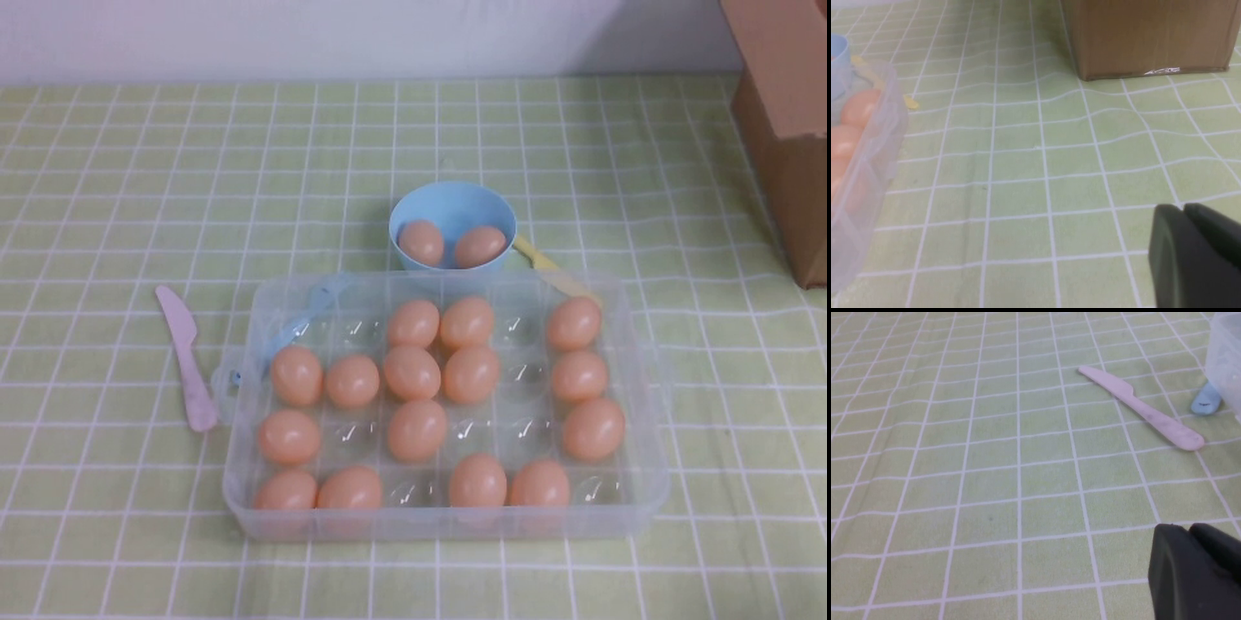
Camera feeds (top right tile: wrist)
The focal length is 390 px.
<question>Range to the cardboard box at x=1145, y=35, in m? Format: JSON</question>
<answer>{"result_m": 0.384}</answer>
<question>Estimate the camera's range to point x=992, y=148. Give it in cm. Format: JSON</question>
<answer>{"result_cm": 35.3}</answer>
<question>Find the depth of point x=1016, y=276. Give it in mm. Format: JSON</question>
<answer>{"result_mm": 253}</answer>
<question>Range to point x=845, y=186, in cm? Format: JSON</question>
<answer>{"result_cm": 25.1}</answer>
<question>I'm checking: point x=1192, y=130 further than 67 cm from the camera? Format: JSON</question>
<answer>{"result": false}</answer>
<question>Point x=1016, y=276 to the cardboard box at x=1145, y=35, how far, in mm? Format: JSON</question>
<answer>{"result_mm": 267}</answer>
